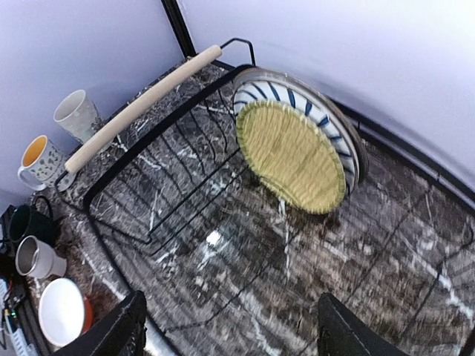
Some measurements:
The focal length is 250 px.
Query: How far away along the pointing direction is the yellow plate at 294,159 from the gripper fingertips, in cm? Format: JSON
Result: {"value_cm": 25.0}
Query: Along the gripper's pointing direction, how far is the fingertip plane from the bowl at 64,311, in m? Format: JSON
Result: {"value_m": 0.141}
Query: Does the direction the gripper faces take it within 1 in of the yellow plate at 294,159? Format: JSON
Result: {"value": false}
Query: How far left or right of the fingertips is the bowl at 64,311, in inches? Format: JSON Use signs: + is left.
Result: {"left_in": 11.4}
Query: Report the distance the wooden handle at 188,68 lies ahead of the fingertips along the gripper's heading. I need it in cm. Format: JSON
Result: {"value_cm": 26.9}
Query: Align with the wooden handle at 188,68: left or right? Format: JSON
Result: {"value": "left"}
